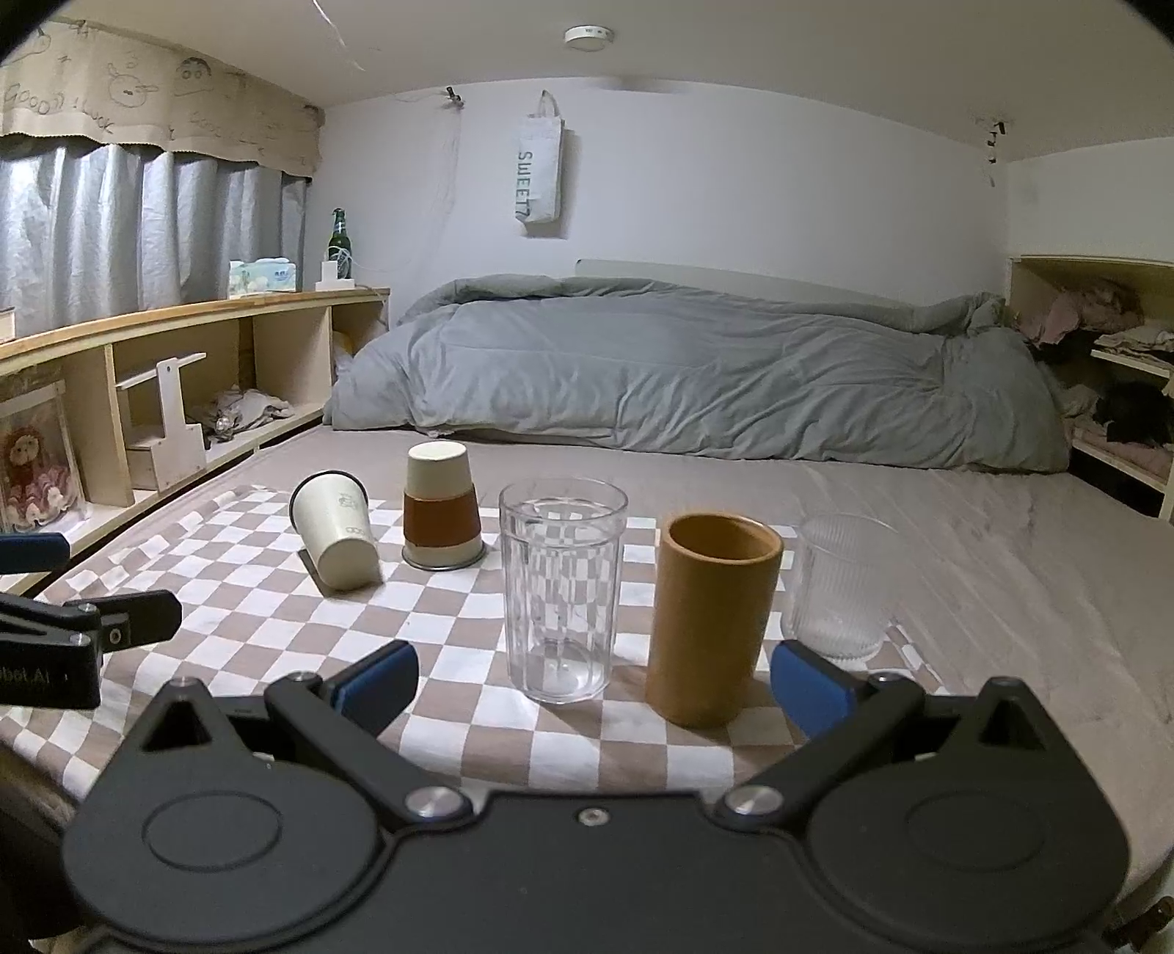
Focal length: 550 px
Question: If you cut out the white cup near (328, 505) and the tan cup near (715, 561) and pasted them in a row keeping their left-to-right order, which would be leftmost, the white cup near (328, 505) or the tan cup near (715, 561)?
Answer: the white cup

Question: A guess about which side of the white cup near (328, 505) the tan cup near (715, 561) is on turned out correct. Which side was guessed, left or right?
Answer: right

